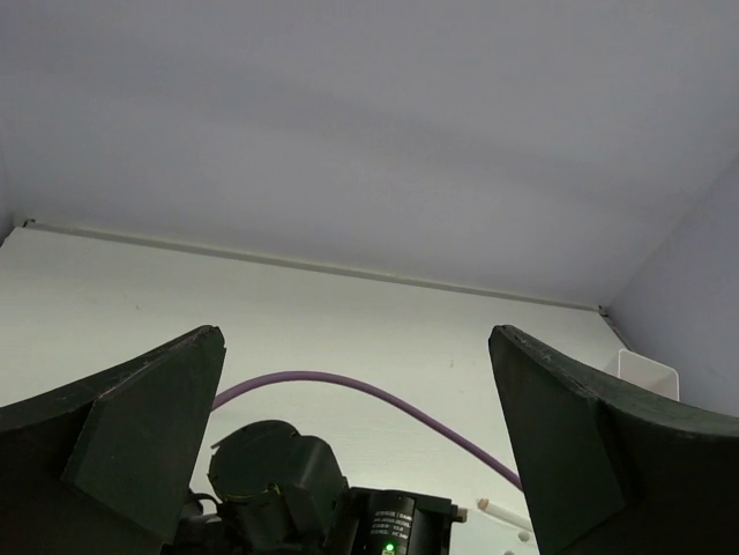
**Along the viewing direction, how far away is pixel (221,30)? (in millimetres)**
about 583 millimetres

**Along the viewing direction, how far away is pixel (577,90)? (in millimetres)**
about 717 millimetres

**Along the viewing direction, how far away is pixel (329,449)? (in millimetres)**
about 287 millimetres

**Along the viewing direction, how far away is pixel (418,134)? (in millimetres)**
about 719 millimetres

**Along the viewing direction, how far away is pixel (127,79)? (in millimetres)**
about 601 millimetres

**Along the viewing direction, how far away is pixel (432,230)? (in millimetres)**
about 844 millimetres

